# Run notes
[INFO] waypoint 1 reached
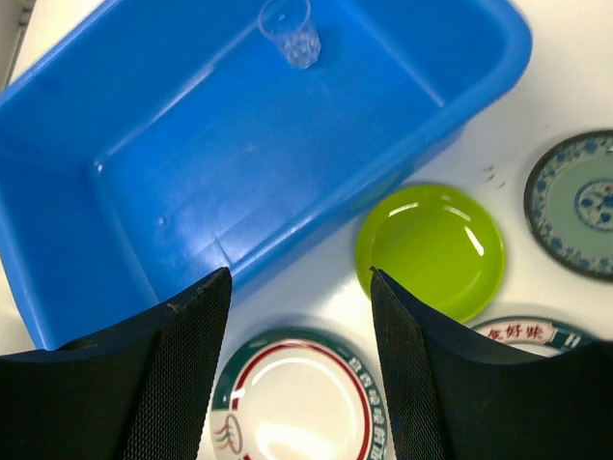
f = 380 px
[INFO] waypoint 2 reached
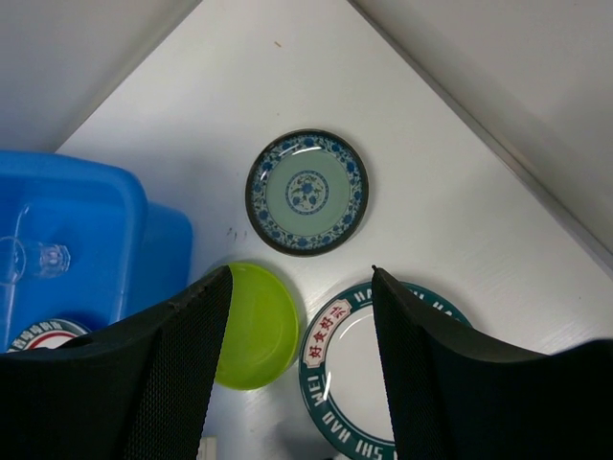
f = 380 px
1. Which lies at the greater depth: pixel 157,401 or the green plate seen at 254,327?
the green plate seen at 254,327
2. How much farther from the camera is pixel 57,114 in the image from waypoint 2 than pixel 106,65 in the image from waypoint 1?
0.08 m
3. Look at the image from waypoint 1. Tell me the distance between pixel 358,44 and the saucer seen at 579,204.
0.31 m
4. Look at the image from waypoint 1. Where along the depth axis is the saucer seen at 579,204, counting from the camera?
0.37 m
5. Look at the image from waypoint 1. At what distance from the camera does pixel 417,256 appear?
0.41 m
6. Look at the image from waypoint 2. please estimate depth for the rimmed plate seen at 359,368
0.42 m
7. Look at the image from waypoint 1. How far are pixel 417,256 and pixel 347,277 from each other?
0.08 m
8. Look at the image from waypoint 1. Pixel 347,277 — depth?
0.43 m
